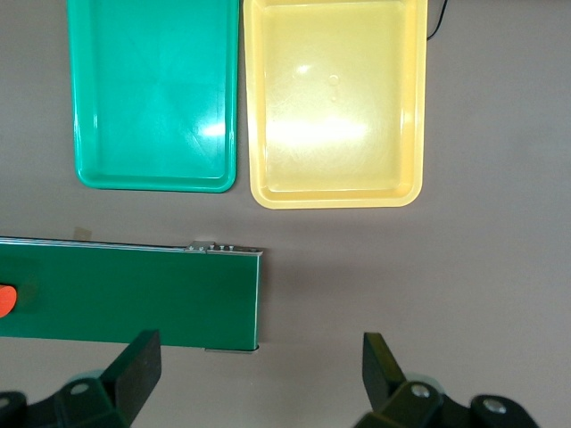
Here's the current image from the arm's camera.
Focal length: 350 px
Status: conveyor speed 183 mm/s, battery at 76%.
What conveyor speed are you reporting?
183 mm/s
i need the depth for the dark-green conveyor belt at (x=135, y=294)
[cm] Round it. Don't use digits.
Fifty-two centimetres
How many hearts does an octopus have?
Three hearts
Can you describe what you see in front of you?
I'm looking down at a grey surface with two empty trays side by side at the top, one teal-green and one yellow. A dark-green conveyor belt comes in from the left with a rounded orange-red object on it. My two black gripper fingers show at the bottom of the view.
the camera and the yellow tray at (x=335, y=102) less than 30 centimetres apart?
No
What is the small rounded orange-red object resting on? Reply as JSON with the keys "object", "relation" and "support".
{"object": "orange-red object", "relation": "on", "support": "green conveyor belt"}
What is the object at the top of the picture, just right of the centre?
It is an empty yellow plastic tray.
